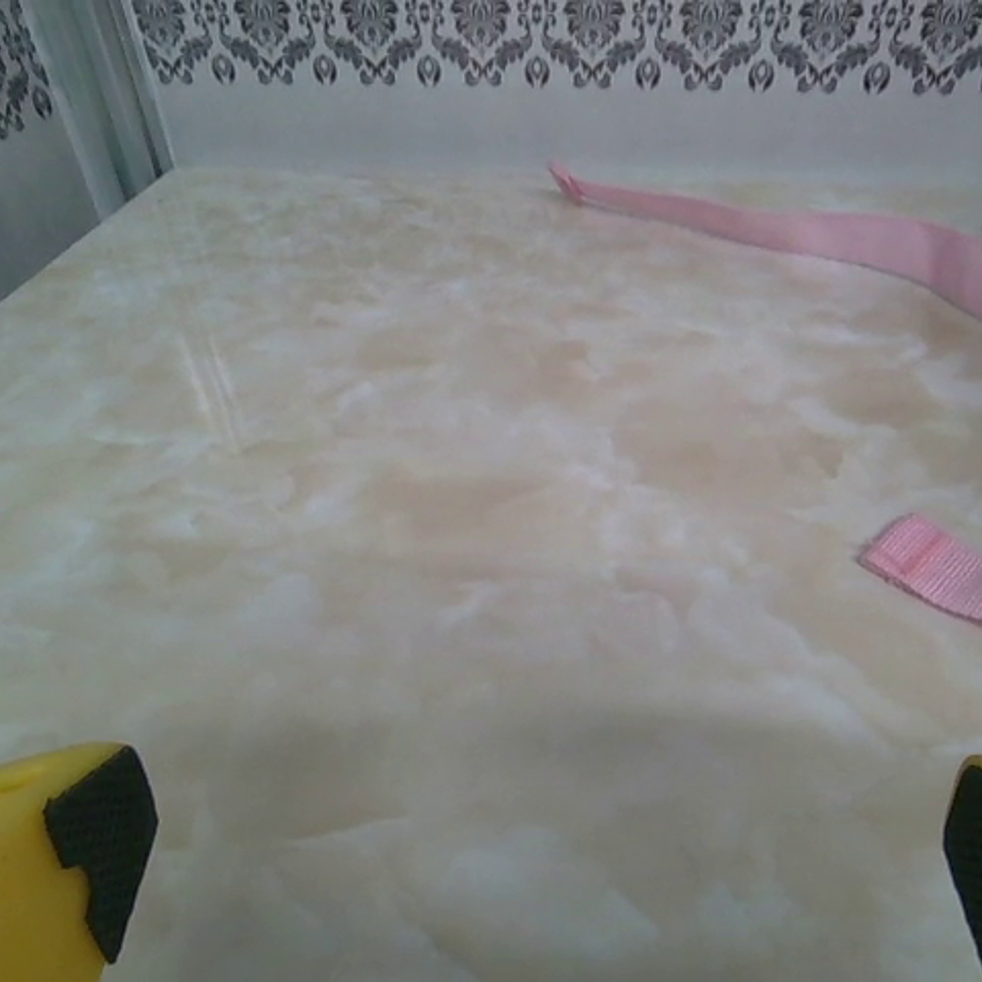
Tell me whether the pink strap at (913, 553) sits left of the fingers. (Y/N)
N
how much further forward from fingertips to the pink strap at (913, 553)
Around 11.8 centimetres to go.
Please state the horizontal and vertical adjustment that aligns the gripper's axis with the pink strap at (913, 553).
The gripper should go 9.9 centimetres right and 3.6 centimetres down.
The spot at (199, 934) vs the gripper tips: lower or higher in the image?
The spot at (199, 934) is lower in the image.
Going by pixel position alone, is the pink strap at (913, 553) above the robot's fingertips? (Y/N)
Y.
